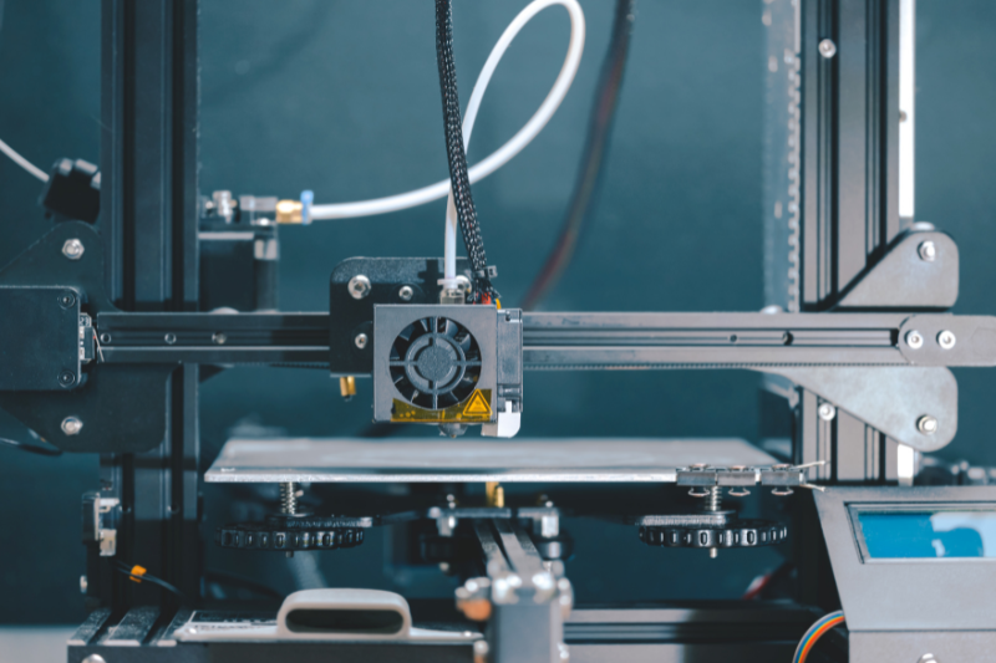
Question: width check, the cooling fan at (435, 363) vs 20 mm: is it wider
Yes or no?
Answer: Yes.

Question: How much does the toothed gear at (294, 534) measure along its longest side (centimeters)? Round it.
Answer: Roughly 6 cm.

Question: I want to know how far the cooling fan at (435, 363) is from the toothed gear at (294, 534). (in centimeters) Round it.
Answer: Roughly 9 cm.

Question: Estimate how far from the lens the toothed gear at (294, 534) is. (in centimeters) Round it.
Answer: Roughly 32 cm.

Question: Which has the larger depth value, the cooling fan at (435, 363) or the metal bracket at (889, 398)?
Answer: The metal bracket.

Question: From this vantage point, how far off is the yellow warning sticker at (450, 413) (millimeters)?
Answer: Roughly 302 mm.

